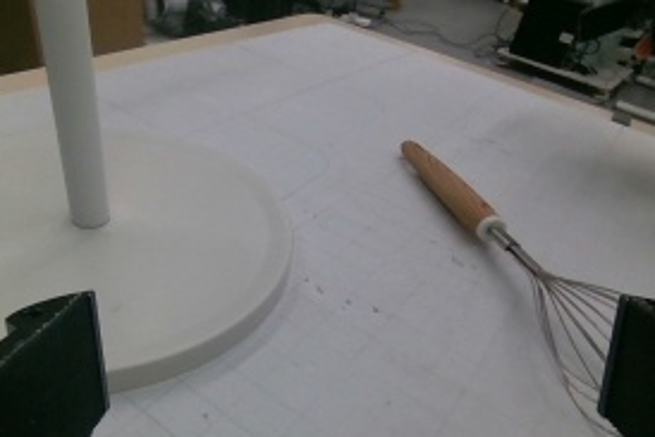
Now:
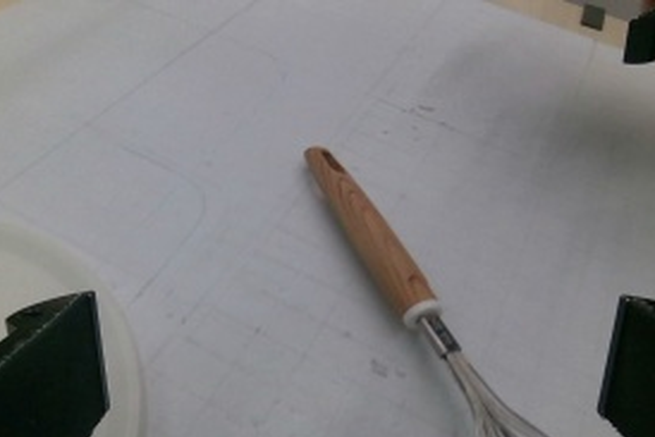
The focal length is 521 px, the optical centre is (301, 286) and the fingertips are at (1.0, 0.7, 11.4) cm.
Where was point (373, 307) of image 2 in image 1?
[452, 229]
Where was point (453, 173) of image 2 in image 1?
[511, 175]
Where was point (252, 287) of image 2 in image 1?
[363, 207]
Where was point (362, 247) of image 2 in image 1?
[445, 192]
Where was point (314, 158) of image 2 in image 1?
[408, 147]
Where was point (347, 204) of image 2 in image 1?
[435, 167]
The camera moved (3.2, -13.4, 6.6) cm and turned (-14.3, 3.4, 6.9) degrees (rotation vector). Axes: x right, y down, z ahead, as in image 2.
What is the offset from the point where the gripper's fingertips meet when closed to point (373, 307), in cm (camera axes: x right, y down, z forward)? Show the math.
Match in image 1: (452, 229)
Lens distortion: small
With the camera's turn undone = (452, 229) rotated by (14.3, -3.4, -6.9) degrees = (411, 76)
Disparity in y = 76 - 307 = -231 px
Pixels from centre = 76 - 286 = -210 px
Depth = (focal length * move down - pixels from centre * move ahead) / disparity = (521 * (-13.4) - (-210) * 6.6) / (-231) = (-6981.4 - (-1386)) / (-231) = -5595.4 / (-231) = 24.2 cm
Right of the camera = (x - centre x) * depth / focal length = (373 - 301) * 24.2 / 521 = 3.3 cm
Down from the camera = (y - centre y) * depth / focal length = (307 - 286) * 24.2 / 521 = 1.0 cm
Offset = (right, down, depth) - fingertips = (3.3, 1.0, 24.2) - (1.0, 0.7, 11.4) = (2.3, 0.3, 12.8) cm
If I closed now, would that point be between the fingertips? no
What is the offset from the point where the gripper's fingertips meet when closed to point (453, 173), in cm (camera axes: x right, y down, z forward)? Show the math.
Match in image 1: (511, 175)
Lens distortion: small
With the camera's turn undone = (511, 175) rotated by (14.3, -3.4, -6.9) degrees = (470, 7)
Disparity in y = 7 - 173 = -166 px
Pixels from centre = 7 - 286 = -279 px
Depth = (focal length * move down - pixels from centre * move ahead) / disparity = (521 * (-13.4) - (-279) * 6.6) / (-166) = (-6981.4 - (-1841.4)) / (-166) = -5140 / (-166) = 31.0 cm
Right of the camera = (x - centre x) * depth / focal length = (453 - 301) * 31.0 / 521 = 9.0 cm
Down from the camera = (y - centre y) * depth / focal length = (173 - 286) * 31.0 / 521 = -6.7 cm
Offset = (right, down, depth) - fingertips = (9.0, -6.7, 31.0) - (1.0, 0.7, 11.4) = (8.0, -7.4, 19.6) cm
If I closed now, would that point be between the fingertips? no
